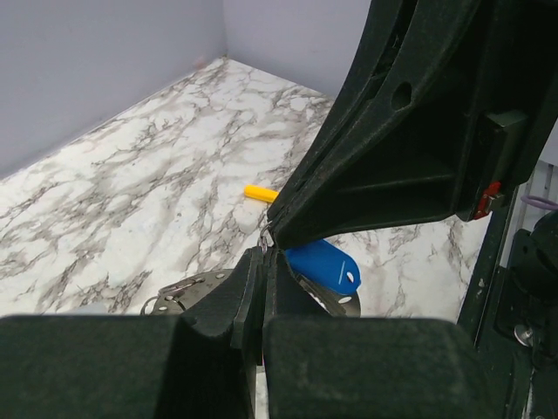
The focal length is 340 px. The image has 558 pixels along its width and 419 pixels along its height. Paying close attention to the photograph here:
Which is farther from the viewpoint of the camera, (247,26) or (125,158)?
(247,26)

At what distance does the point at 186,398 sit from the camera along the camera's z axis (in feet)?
0.133

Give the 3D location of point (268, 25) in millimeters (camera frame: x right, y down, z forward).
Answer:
(-30, -438, 792)

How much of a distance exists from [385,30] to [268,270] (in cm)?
9.4

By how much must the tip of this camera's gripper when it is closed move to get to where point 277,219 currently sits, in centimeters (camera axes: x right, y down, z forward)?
(0.5, -1.6, 0.3)

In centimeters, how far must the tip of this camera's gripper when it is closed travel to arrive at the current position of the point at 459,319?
39.9

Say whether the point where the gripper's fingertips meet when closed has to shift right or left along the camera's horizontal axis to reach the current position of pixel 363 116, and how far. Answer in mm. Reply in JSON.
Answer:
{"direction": "right", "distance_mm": 37}

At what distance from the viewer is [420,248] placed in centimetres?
51.6

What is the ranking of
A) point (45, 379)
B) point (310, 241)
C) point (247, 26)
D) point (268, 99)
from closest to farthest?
point (45, 379) → point (310, 241) → point (268, 99) → point (247, 26)

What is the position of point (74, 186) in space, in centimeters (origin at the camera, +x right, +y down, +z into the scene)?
(-34.3, -4.5, 56.1)

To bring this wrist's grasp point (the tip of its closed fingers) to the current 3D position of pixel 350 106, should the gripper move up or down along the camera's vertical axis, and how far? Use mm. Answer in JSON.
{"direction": "up", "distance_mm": 61}

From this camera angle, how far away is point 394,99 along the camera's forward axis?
0.115 meters

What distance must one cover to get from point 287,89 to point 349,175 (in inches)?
27.98

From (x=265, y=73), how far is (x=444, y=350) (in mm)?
880

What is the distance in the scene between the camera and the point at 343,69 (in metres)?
0.758

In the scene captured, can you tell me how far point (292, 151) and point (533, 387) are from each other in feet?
1.605

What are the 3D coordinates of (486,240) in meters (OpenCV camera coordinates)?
(0.321, 0.042, 0.532)

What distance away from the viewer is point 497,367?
407 millimetres

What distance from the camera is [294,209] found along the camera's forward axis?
0.144 meters

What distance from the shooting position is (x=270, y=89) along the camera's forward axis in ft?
2.592

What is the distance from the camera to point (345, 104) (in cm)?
13.7

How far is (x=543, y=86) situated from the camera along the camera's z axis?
0.104 metres

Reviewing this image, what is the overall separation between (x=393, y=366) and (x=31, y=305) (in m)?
0.520

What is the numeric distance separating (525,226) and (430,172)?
54.0cm

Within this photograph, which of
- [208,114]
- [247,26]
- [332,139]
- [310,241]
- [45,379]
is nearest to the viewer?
[45,379]

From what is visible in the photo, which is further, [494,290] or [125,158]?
[125,158]

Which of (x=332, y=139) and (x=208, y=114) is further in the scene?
(x=208, y=114)
